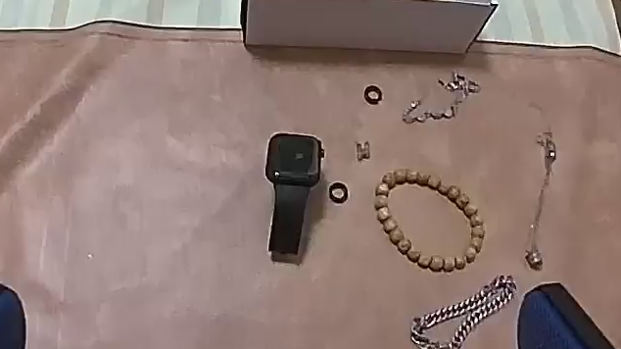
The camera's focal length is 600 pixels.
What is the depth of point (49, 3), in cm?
47.0
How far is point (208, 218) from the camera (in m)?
0.405
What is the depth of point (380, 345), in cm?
37.3
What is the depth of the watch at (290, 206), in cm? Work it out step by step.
True size ≈ 8.0 cm
Opposite edges: (286, 258), (296, 135)
Size in pixels = √((296 - 286)² + (258 - 135)²) = 123 px
Depth = focal length × true size / size in pixels = 600 × 8.0 / 123 = 39.0 cm
